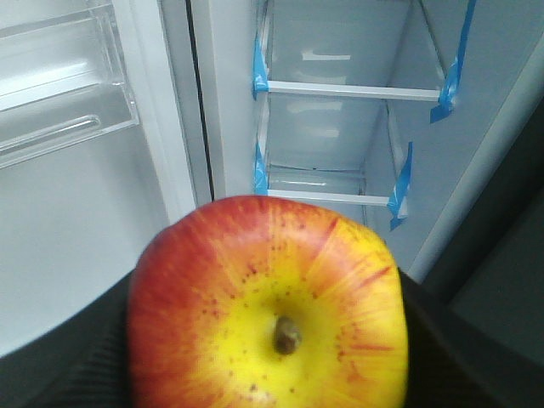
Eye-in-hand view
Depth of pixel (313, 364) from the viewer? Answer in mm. 71 millimetres, roughly.
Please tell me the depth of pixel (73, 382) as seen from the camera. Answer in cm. Pixel (73, 382) sits about 6.5 centimetres away.
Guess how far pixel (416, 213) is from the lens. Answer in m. About 0.720 metres.
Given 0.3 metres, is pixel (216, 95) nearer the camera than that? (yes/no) No.
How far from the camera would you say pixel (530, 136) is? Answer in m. About 0.471 metres.
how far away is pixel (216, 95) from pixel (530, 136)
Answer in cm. The distance is about 34.7 centimetres.
